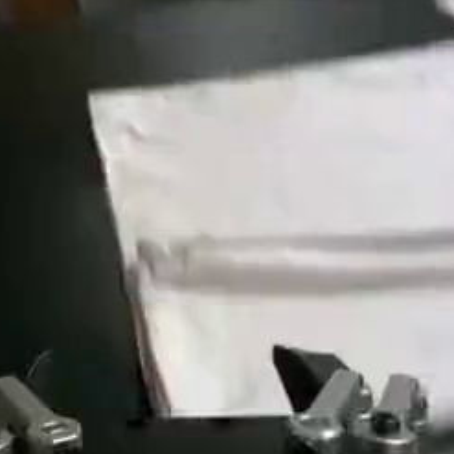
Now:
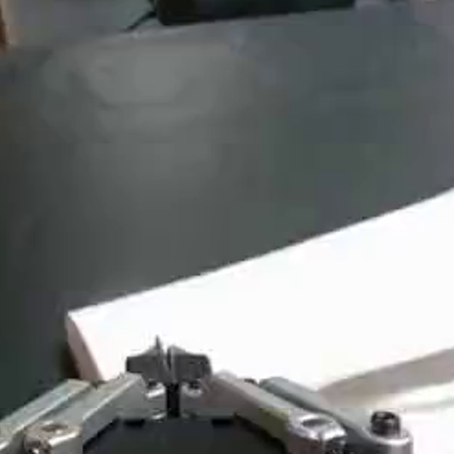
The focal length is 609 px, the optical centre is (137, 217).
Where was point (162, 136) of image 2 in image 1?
[194, 75]
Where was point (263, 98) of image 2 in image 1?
[284, 48]
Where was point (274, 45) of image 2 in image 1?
[302, 10]
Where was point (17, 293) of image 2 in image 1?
[67, 173]
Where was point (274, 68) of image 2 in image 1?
[298, 27]
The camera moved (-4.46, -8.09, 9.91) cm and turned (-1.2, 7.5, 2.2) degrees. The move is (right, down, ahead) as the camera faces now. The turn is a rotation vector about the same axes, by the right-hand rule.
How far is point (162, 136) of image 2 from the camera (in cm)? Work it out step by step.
Match in image 1: (194, 75)
Lens distortion: small
With the camera's turn undone = (194, 75) rotated by (1.2, -7.5, -2.2) degrees = (108, 61)
Parallax in y = 61 - 136 = -75 px
Pixels from centre = 61 - 217 = -156 px
Depth = (focal length × move down - pixels from centre × move ahead) / parallax = (609 × (-8.09) - (-156) × 9.91) / (-75) = (-4926.81 - (-1545.96)) / (-75) = -3380.85 / (-75) = 45.1 cm
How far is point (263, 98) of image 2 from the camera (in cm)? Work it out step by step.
Match in image 1: (284, 48)
Lens distortion: small
With the camera's turn undone = (284, 48) rotated by (1.2, -7.5, -2.2) degrees = (196, 34)
Parallax in x = 196 - 263 = -67 px
Pixels from centre = 196 - 137 = 59 px
Depth = (focal length × move right - pixels from centre × move ahead) / parallax = (609 × (-4.46) - 59 × 9.91) / (-67) = (-2716.14 - 584.69) / (-67) = -3300.83 / (-67) = 49.3 cm
